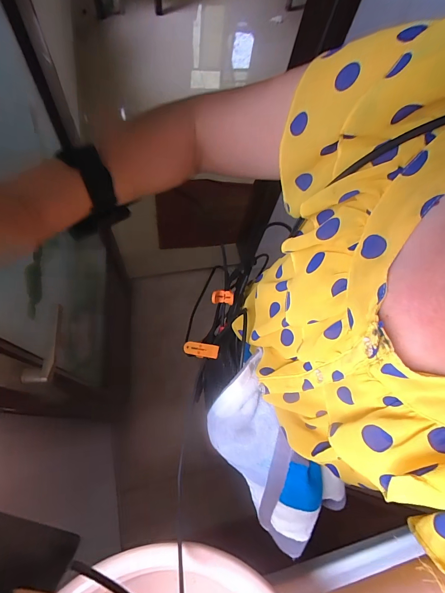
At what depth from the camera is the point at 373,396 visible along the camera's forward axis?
22.7 centimetres

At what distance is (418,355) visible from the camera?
0.657 feet

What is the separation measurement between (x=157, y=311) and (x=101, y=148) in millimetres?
1403

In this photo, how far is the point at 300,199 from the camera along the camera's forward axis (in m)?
0.309

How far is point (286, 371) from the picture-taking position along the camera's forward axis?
0.337m

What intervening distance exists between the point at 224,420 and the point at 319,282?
0.637 feet

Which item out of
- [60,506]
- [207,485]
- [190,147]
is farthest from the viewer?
[207,485]

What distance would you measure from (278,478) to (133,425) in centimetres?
78.2

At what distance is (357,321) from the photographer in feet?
0.776

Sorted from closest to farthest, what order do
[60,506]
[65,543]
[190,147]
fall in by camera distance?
[65,543]
[190,147]
[60,506]

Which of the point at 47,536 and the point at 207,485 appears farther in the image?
the point at 207,485

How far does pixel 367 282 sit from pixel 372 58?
15.6 cm

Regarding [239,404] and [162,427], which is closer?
[239,404]

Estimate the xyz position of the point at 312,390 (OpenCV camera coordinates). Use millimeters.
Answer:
(89, 94, 305)

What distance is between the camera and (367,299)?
0.229 metres

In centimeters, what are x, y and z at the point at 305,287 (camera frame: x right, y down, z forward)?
(7.5, -0.8, 27.6)

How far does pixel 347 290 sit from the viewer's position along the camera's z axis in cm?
24.7

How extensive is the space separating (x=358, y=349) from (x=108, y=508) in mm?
921

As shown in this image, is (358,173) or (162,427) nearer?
(358,173)

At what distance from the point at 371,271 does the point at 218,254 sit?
4.715 ft

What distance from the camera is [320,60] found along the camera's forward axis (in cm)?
25.1

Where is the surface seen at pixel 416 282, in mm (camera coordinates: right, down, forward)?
(129, -9, 204)

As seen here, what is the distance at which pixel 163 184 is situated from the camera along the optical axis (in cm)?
35.4
